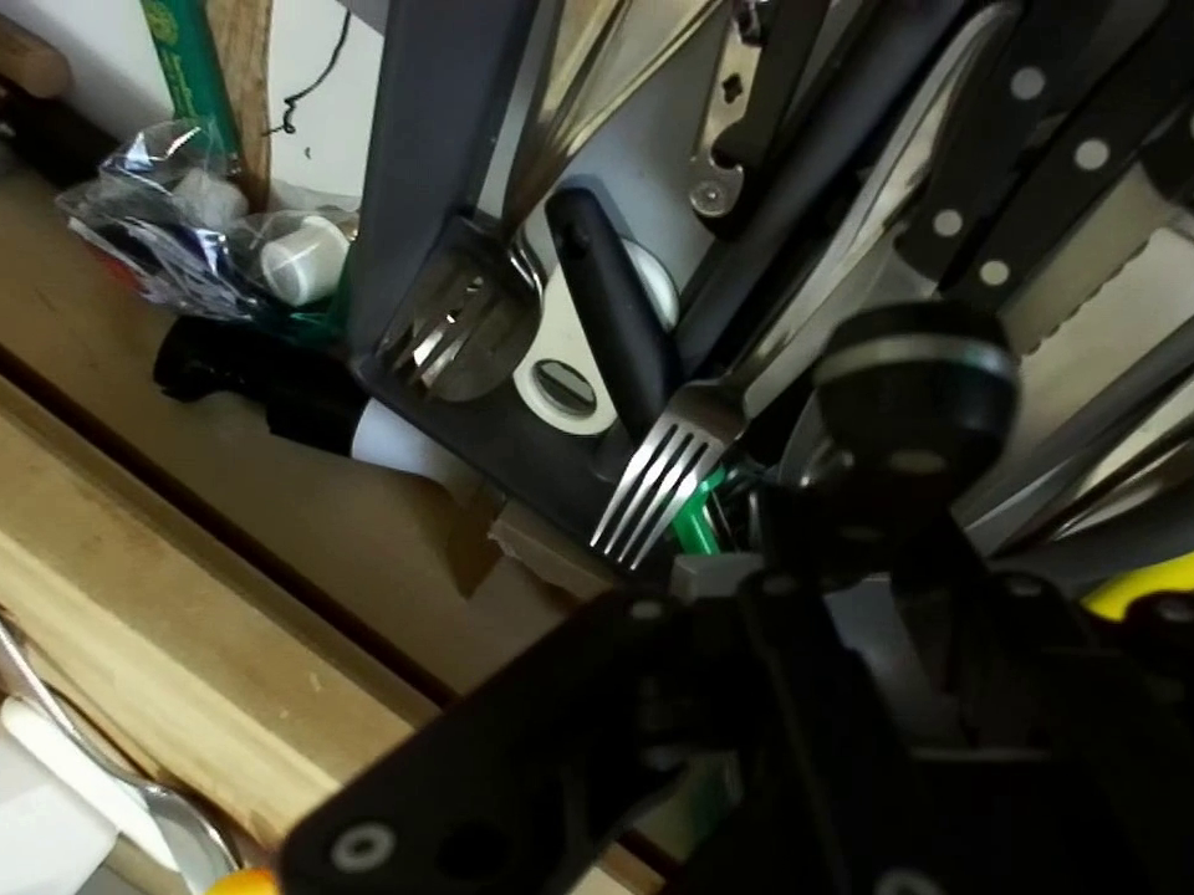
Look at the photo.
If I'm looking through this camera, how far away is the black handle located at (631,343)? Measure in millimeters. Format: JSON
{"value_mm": 310}
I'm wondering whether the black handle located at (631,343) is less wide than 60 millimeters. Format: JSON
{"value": true}
